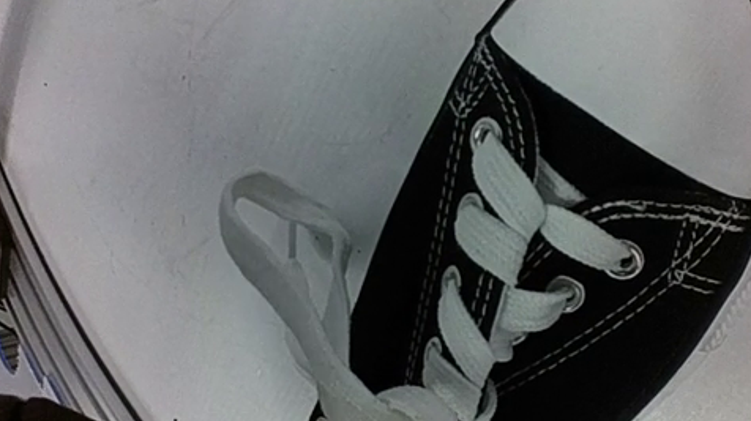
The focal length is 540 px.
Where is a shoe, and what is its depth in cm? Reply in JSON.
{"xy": [592, 205], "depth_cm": 11.0}
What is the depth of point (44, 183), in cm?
30.5
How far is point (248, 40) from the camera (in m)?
0.20
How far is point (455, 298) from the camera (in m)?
0.11
